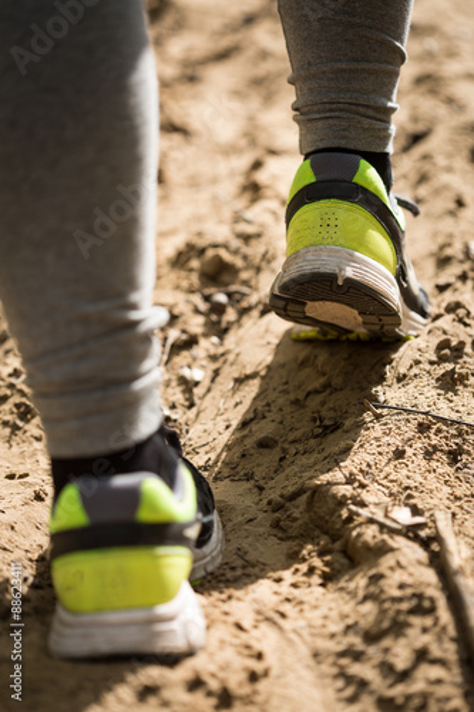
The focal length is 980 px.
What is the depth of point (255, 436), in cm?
73.1
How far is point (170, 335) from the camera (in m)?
0.89
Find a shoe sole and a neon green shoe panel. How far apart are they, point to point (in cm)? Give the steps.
Shoe sole: at (342, 294), depth: about 65.8 cm
Neon green shoe panel: at (120, 577), depth: about 50.2 cm
Difference in the image plane: about 20.2 cm
Depth difference = 65.8 - 50.2 = 15.6 cm
Total distance = sqrt(difference in the image plane^2 + depth difference^2) = sqrt(20.2^2 + 15.6^2) = 25.5 cm
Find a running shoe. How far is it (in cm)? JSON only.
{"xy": [131, 560], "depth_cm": 50.3}
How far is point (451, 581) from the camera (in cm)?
52.3
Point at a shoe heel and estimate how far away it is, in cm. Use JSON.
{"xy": [131, 630], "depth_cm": 50.3}
